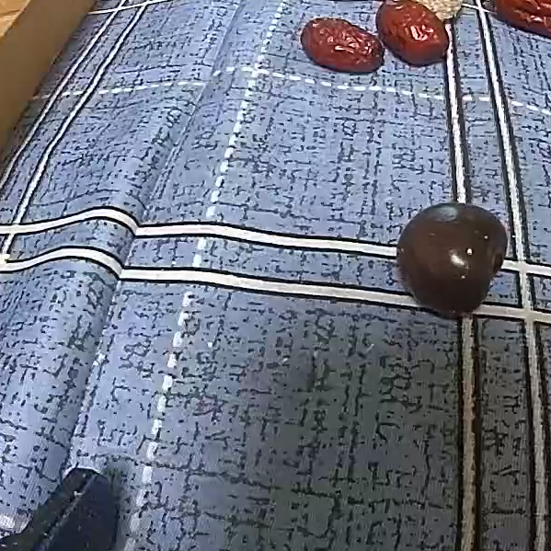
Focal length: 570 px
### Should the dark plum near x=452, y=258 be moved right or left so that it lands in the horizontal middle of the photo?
left

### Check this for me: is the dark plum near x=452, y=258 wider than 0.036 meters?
no

